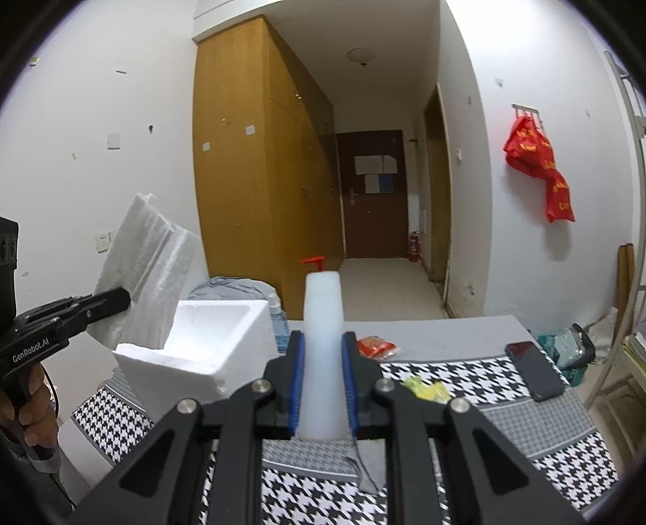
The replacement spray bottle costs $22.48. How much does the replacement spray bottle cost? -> The replacement spray bottle costs $22.48.
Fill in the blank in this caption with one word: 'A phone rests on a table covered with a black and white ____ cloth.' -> Houndstooth
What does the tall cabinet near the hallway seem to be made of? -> It seems to be made of wood with a yellowish-brown finish.
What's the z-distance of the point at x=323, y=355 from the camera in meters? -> 0.118 m
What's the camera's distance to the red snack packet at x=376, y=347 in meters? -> 0.445 m
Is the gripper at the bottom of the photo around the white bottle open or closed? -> Partly open, around the bottle
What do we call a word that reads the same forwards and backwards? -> A word that reads the same in both directions is called a palindrome.
